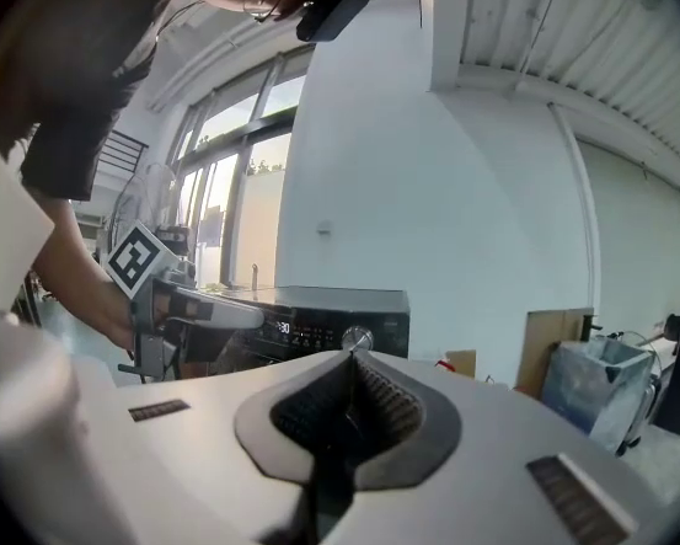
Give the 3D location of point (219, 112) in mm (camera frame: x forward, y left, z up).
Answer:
(2096, 1982, 2466)

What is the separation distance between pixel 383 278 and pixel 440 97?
1.467 metres

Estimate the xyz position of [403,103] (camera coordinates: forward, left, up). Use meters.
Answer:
(1.037, -0.457, 1.274)

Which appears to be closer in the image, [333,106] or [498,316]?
[498,316]

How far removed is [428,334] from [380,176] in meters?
1.077

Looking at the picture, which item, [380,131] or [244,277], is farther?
[244,277]

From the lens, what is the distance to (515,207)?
2.840 feet

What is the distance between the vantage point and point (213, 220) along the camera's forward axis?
2.017 metres

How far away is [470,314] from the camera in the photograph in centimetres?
99.0

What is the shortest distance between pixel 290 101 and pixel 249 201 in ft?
3.671

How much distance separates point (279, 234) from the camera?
135.3cm

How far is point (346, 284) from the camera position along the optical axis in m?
1.217

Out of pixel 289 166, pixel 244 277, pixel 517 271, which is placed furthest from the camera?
pixel 244 277

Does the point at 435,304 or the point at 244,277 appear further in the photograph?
the point at 244,277

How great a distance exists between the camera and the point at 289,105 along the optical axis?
1405 millimetres

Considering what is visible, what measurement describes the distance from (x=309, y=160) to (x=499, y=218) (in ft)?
4.616

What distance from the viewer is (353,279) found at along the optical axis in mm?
1201

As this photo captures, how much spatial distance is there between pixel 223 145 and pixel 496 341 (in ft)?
11.384

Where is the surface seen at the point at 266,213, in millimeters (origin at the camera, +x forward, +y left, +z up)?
(1783, 756, 589)

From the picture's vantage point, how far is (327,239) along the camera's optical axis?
1.242 metres

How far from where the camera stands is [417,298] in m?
1.086

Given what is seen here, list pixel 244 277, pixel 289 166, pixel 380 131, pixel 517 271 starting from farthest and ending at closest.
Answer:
1. pixel 244 277
2. pixel 289 166
3. pixel 380 131
4. pixel 517 271

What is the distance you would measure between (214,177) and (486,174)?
2912mm
